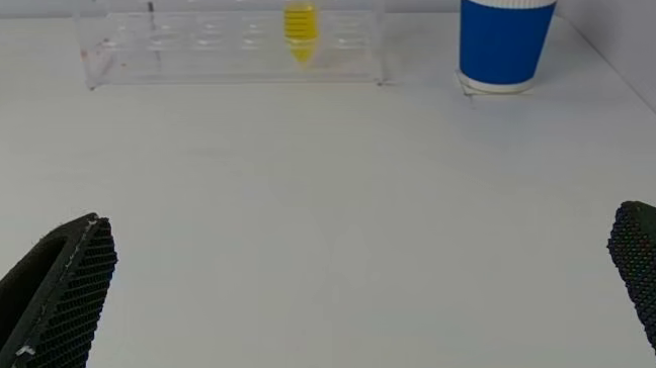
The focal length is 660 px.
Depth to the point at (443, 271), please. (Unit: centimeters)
roughly 33.6 cm

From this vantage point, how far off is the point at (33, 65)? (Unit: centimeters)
roughly 56.8 cm

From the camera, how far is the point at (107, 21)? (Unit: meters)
roughly 0.566 m

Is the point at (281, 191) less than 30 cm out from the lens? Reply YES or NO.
NO

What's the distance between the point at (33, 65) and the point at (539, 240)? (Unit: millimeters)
roughly 441 mm

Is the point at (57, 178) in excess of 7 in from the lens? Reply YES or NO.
YES

